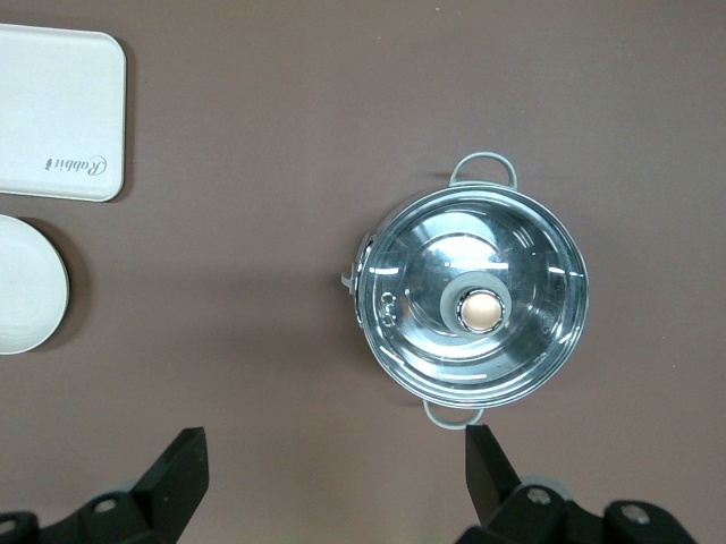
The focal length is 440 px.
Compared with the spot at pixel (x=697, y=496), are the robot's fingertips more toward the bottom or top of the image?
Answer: The robot's fingertips are nearer the top of the image than the spot at pixel (x=697, y=496).
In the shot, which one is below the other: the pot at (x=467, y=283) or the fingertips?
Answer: In the shot, the fingertips are below the pot at (x=467, y=283).
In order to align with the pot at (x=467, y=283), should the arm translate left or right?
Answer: To reach the pot at (x=467, y=283), the hand has to go right.
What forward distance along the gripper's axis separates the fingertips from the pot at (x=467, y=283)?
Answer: Ignoring sideways offset, the pot at (x=467, y=283) is ahead of the fingertips along the gripper's pointing direction by 26.3 centimeters.
